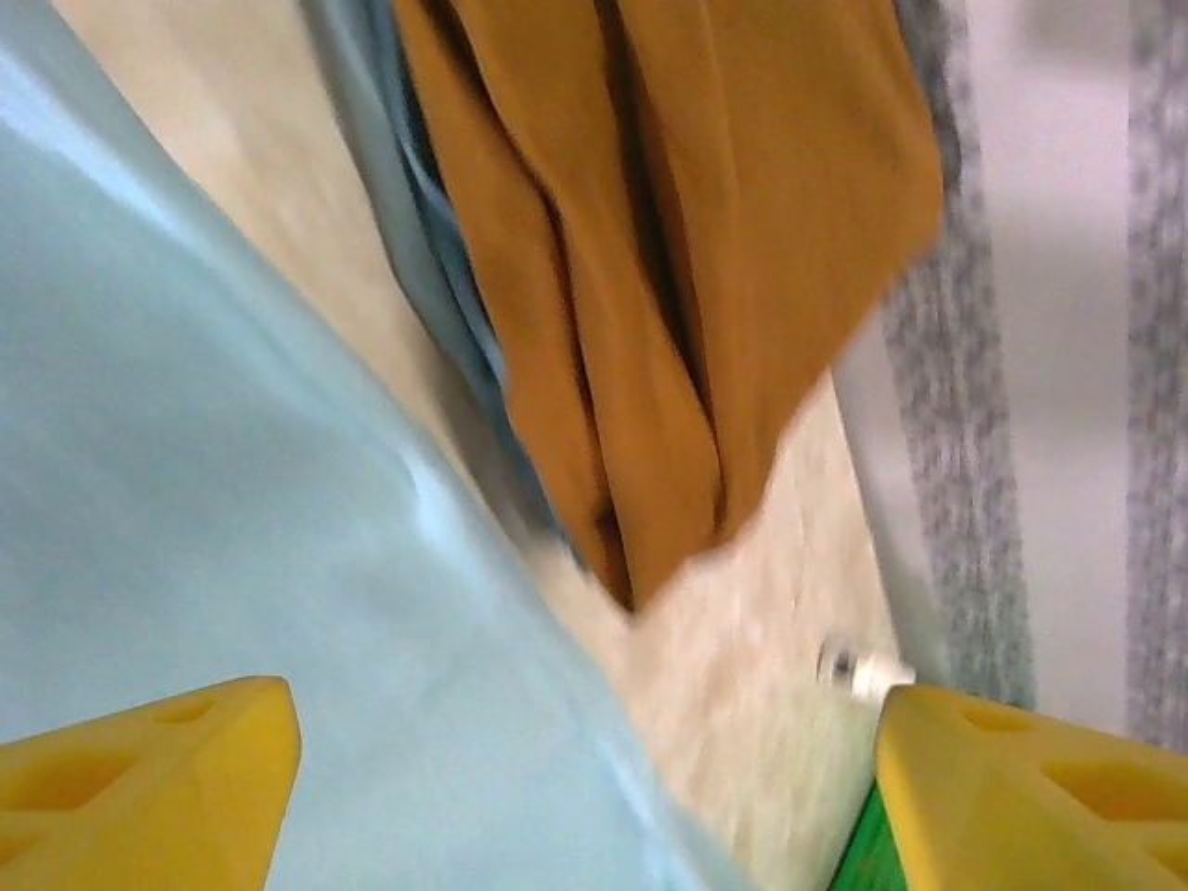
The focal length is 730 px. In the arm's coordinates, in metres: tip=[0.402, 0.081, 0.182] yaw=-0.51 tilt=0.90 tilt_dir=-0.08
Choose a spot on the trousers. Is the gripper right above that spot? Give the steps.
Trousers: at (242, 539)
Going straight down, the gripper lands at: (139, 521)
Error right in the picture: about 0.027 m
Error up in the picture: about -0.010 m
Picture right, in the arm's axes = (cos(yaw), sin(yaw)) = (cos(-0.51), sin(-0.51)) = (0.873, -0.488)
Picture up, in the arm's axes = (-sin(yaw), cos(yaw)) = (0.488, 0.873)
Move = error right * picture right + error up * picture up = 0.027 * (0.873, -0.488) + (-0.010) * (0.488, 0.873) = (0.019, -0.022) m
Target = tip + move = (0.402, 0.081) + (0.019, -0.022) = (0.421, 0.059) m
Length of the move = sqrt(0.019^2 + (-0.022)^2) = 0.029 m
Lined up (within 0.02 m)? 0.029 >= 0.02, so no
